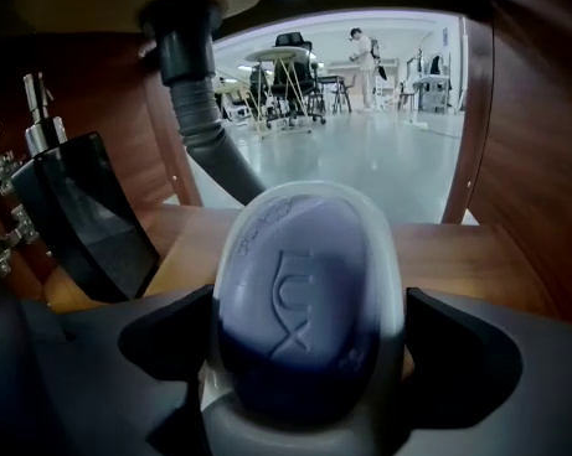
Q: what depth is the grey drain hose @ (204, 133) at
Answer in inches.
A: 4.7 inches.
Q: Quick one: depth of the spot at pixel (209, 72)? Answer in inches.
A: 3.9 inches.
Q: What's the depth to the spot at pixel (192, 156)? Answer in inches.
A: 5.3 inches.
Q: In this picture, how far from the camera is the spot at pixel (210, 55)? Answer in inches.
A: 3.6 inches.
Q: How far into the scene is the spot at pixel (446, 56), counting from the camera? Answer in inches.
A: 85.7 inches.
